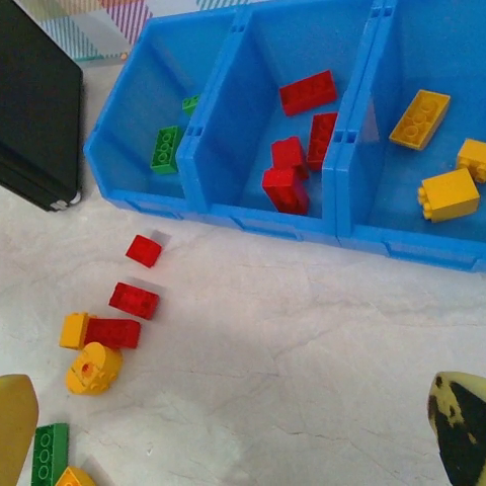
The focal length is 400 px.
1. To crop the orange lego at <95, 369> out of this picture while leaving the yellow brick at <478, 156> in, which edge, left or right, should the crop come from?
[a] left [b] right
a
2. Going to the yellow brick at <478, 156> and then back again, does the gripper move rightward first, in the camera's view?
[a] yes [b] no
a
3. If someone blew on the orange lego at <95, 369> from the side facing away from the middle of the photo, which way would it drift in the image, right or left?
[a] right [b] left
a
